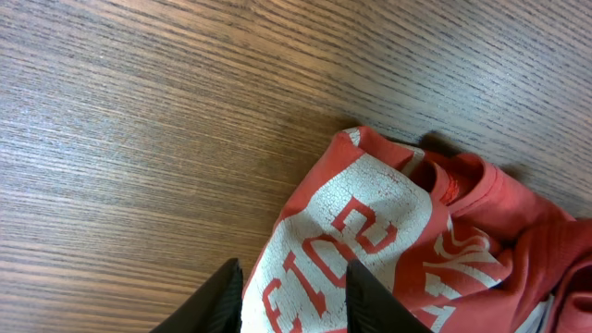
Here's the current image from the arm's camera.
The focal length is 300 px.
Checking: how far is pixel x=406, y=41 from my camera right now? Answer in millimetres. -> 124
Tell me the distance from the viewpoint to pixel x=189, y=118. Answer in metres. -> 0.127
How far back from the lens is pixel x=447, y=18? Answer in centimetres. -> 12.2
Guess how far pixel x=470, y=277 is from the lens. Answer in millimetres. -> 125
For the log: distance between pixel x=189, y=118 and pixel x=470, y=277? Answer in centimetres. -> 13.6
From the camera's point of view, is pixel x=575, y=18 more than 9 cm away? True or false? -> true
